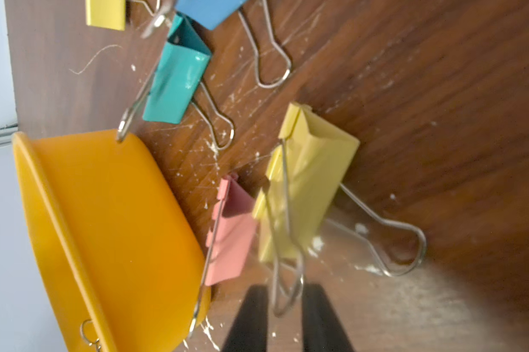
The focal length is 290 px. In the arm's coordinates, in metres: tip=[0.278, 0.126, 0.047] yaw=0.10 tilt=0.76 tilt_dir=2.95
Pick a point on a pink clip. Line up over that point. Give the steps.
Pink clip: pixel (237, 223)
Where the gripper would land: (325, 254)
Gap right in the image ≈ -0.039 m
Gap up in the image ≈ 0.003 m
Image right, in the arm's axes = (cos(yaw), sin(yaw)) = (cos(0.10), sin(0.10)) = (0.995, 0.100)
Image up, in the arm's axes = (-sin(yaw), cos(yaw)) = (-0.100, 0.995)
Move = gap right × image right + gap up × image up = -0.039 × (0.995, 0.100) + 0.003 × (-0.100, 0.995) = (-0.039, -0.001) m
Goal = tip + move = (0.278, 0.126) + (-0.039, -0.001) = (0.239, 0.125) m
Length of the move = √((-0.039)² + (-0.001)²) = 0.039 m
Lined up already (within 0.02 m)? 0.039 ≥ 0.02, so no
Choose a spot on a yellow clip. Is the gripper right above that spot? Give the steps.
Yellow clip: pixel (322, 147)
Where the gripper would land: (325, 254)
Gap right in the image ≈ 0.007 m
Gap up in the image ≈ 0.049 m
Image right, in the arm's axes = (cos(yaw), sin(yaw)) = (cos(0.10), sin(0.10)) = (0.995, 0.100)
Image up, in the arm's axes = (-sin(yaw), cos(yaw)) = (-0.100, 0.995)
Move = gap right × image right + gap up × image up = 0.007 × (0.995, 0.100) + 0.049 × (-0.100, 0.995) = (0.002, 0.049) m
Goal = tip + move = (0.278, 0.126) + (0.002, 0.049) = (0.280, 0.175) m
Length of the move = √(0.002² + 0.049²) = 0.049 m
Lined up (within 0.02 m)? 0.049 ≥ 0.02, so no
